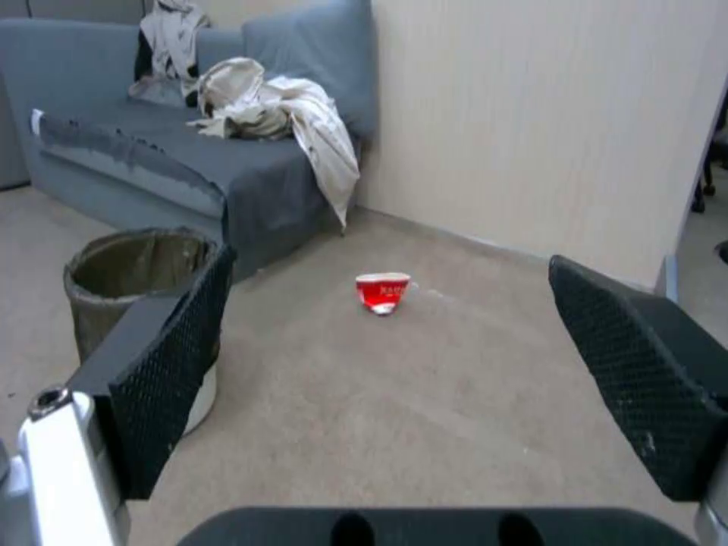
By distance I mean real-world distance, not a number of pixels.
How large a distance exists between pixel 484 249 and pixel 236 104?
1.113m

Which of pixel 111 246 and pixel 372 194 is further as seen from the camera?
pixel 372 194

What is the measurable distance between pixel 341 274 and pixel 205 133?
0.653 metres

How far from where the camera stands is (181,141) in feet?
4.137

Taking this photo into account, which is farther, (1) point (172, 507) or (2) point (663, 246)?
(2) point (663, 246)

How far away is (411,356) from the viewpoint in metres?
0.961

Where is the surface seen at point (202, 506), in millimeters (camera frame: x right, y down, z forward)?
(-274, 289, 623)

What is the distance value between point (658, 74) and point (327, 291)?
44.62 inches

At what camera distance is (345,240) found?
1487 mm

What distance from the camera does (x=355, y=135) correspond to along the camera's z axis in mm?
1553

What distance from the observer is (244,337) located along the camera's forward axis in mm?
993

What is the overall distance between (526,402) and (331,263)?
73.4cm

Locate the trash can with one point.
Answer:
[128,280]

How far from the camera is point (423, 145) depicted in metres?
1.545

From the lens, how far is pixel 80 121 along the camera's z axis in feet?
4.550

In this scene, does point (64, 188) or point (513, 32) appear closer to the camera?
point (513, 32)

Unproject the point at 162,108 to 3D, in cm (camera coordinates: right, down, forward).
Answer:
(-94.6, -59.1, 171.4)

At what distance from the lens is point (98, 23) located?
5.802 ft
